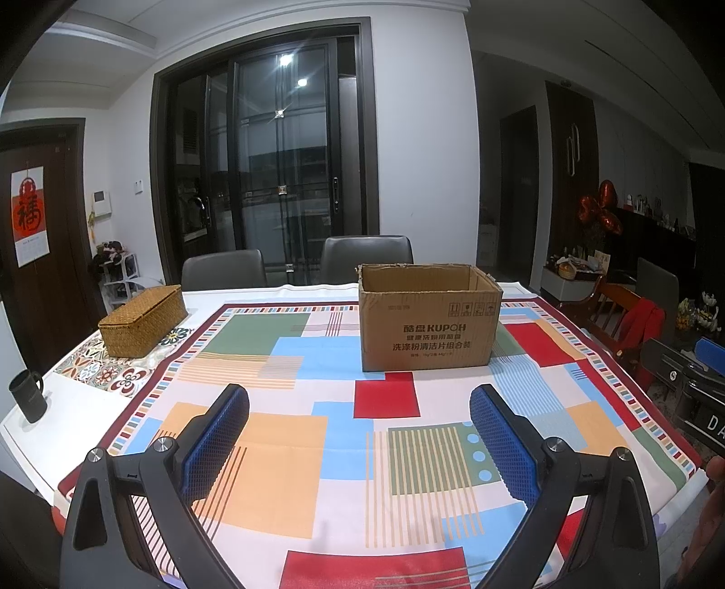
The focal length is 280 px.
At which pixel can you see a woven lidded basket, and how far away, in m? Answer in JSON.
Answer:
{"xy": [143, 320], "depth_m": 0.515}

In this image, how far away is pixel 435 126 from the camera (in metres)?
1.27

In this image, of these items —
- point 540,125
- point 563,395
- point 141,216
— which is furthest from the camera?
point 540,125

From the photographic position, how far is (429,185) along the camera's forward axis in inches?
55.79

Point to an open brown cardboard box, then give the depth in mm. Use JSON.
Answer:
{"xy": [428, 317], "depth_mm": 421}

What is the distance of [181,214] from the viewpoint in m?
1.78

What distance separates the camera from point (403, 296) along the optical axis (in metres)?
0.41

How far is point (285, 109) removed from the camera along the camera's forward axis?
134.7 cm

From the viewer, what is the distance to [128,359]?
19.69 inches

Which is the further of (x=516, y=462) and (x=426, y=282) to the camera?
(x=426, y=282)

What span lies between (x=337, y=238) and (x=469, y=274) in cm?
71.4

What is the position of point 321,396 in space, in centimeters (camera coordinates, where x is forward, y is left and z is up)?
(42.0, 5.9, -13.9)

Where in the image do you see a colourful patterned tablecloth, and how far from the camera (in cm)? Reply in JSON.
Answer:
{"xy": [344, 435], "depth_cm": 34.6}

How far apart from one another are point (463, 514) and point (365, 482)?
0.389 ft

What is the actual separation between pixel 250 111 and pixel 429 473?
6.389ft

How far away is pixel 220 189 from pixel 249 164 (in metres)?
0.28

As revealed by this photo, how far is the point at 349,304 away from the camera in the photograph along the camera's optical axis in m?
0.75

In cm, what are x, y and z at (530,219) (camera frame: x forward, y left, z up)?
(256.0, -190.1, 98.6)

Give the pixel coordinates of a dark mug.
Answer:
(28,394)

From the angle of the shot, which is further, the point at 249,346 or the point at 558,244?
the point at 558,244

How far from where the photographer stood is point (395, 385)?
437 mm
